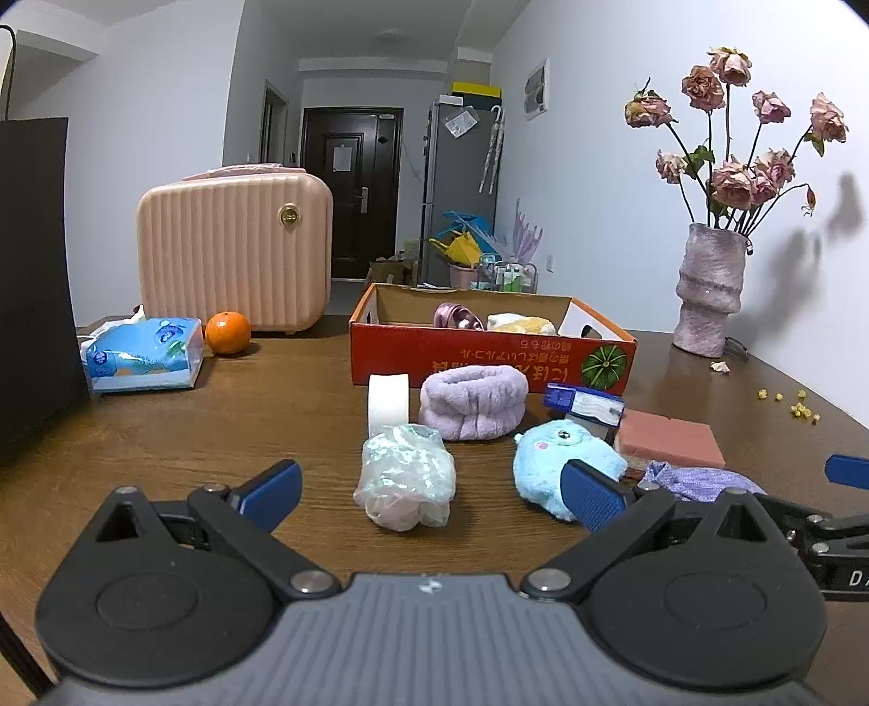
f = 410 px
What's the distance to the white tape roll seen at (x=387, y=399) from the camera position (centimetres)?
30.2 centimetres
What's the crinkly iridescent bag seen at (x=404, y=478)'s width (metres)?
0.058 metres
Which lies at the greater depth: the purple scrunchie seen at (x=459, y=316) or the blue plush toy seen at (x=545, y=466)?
The purple scrunchie
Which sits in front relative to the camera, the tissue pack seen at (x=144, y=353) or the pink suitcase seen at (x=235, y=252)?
The tissue pack
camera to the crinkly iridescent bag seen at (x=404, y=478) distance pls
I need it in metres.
0.224 metres
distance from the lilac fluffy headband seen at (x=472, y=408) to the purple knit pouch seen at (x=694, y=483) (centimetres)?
18.7 centimetres
